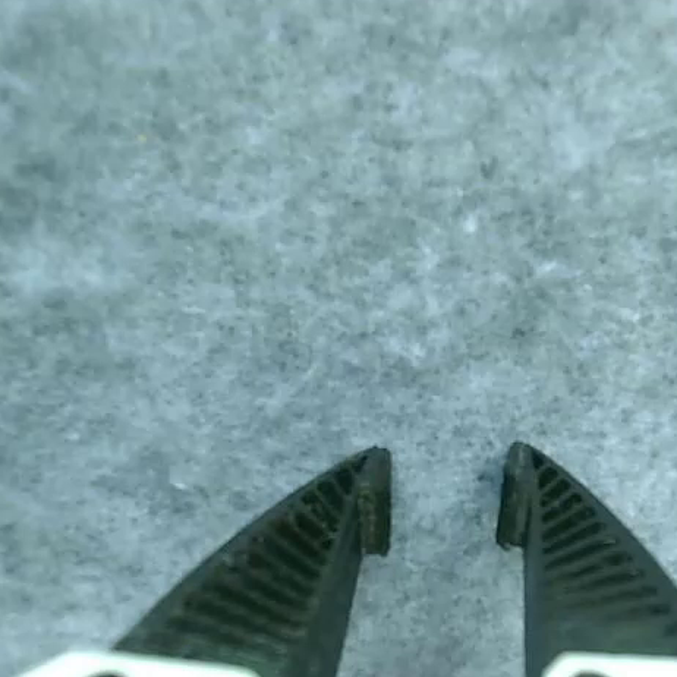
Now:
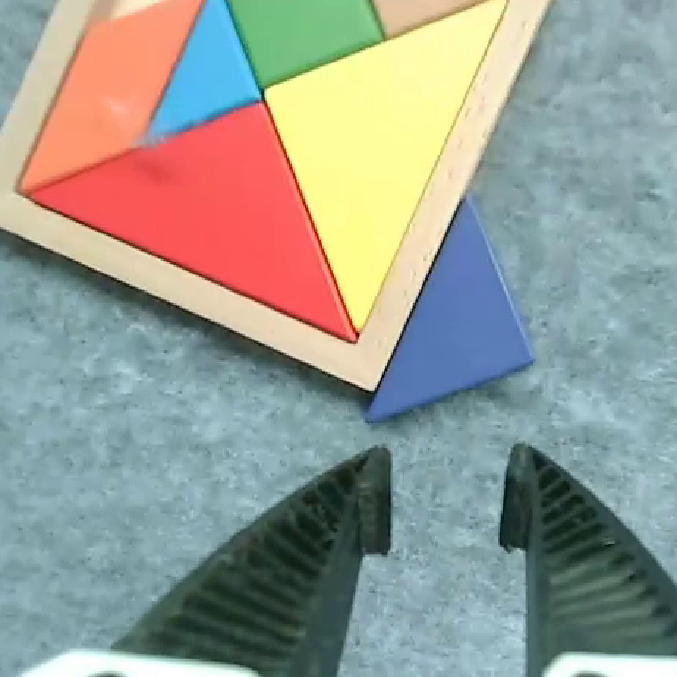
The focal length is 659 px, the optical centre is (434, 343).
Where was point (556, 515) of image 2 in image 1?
on the gripper
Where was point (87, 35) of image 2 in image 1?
out of view
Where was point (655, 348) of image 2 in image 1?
[114, 142]
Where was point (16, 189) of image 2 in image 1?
out of view
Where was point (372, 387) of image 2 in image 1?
out of view
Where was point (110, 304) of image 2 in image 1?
out of view
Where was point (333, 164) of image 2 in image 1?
out of view
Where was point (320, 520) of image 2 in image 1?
on the gripper
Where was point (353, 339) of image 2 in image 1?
out of view
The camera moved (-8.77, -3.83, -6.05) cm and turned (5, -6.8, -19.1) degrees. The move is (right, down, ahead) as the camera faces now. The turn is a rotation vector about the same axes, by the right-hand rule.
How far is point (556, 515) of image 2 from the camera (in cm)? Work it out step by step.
In image 1: it moves with the camera, so can't triangulate
Depth by eye ≈ 10.3 cm
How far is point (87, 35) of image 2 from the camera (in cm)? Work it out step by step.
In image 1: out of view, so can't triangulate
Depth by eye ≈ 17.9 cm
